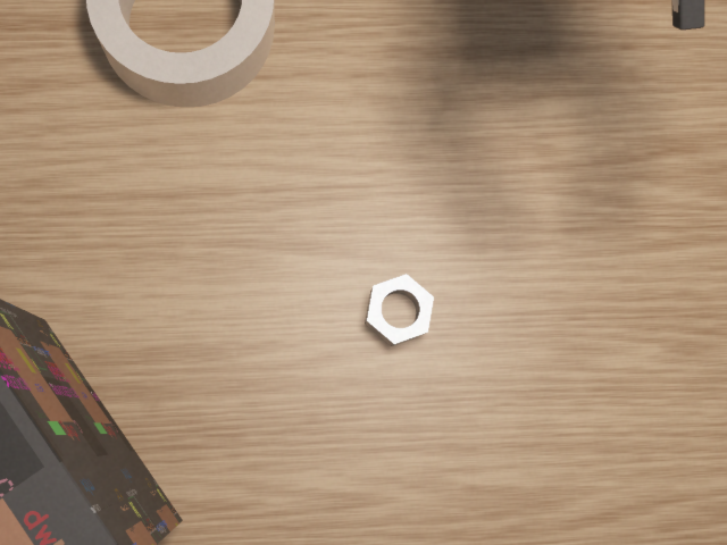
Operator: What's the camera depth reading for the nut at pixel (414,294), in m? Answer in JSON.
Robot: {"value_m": 0.655}
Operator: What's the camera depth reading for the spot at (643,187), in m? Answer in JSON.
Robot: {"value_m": 0.698}
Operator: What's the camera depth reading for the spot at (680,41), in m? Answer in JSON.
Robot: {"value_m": 0.716}
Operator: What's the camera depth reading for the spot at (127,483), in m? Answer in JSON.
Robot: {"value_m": 0.545}
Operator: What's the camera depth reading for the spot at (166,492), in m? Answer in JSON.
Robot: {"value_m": 0.645}
